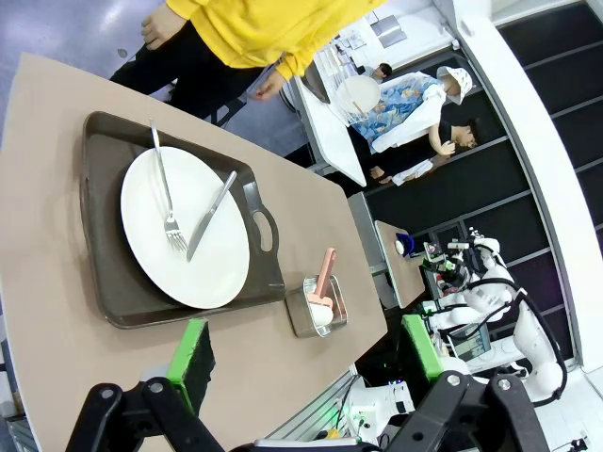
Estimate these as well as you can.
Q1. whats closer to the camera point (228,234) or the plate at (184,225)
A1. plate at (184,225)

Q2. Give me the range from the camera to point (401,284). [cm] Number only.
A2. 221.9

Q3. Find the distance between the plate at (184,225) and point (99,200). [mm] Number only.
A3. 140

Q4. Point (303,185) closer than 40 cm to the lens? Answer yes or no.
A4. No

